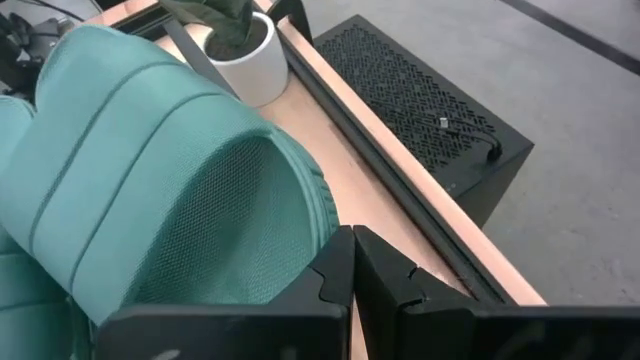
Input: how far between point 572,207 and the black perforated box at pixel 420,100
Output: 31.3 in
Input: please estimate depth for point 437,294
Output: 2.4 in
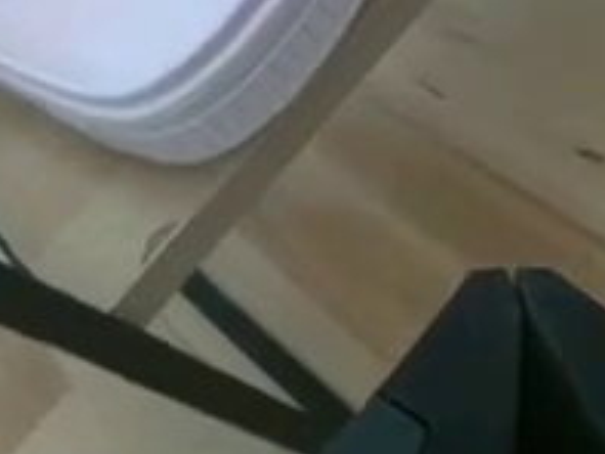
Input: how far between point 296,219 and point 376,118
Output: 2.1 in
Input: please estimate depth for point 422,311
Output: 13.9 in
